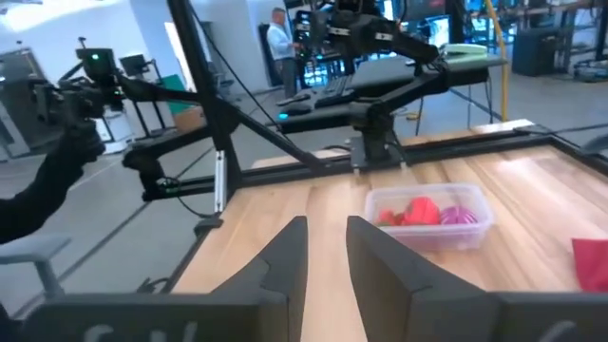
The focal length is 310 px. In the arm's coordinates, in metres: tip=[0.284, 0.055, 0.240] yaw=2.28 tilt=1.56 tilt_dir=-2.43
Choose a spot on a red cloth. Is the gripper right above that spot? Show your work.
Red cloth: at (590, 248)
Going straight down, the gripper lands: below the picture
Gap right in the picture ≈ 0.288 m
Gap up in the picture ≈ 0.213 m
Picture right, in the arm's axes = (cos(yaw), sin(yaw)) = (cos(2.28), sin(2.28)) = (-0.651, 0.759)
Picture up, in the arm's axes = (-sin(yaw), cos(yaw)) = (-0.759, -0.651)
Move = gap right · picture right + gap up · picture up = 0.288 · (-0.651, 0.759) + 0.213 · (-0.759, -0.651) = (-0.349, 0.080) m
Target = tip + move = (0.284, 0.055) + (-0.349, 0.080) = (-0.065, 0.135) m
Length of the move = √((-0.349)² + 0.080²) = 0.358 m
Lined up (within 0.02 m)? 0.358 ≥ 0.02, so no
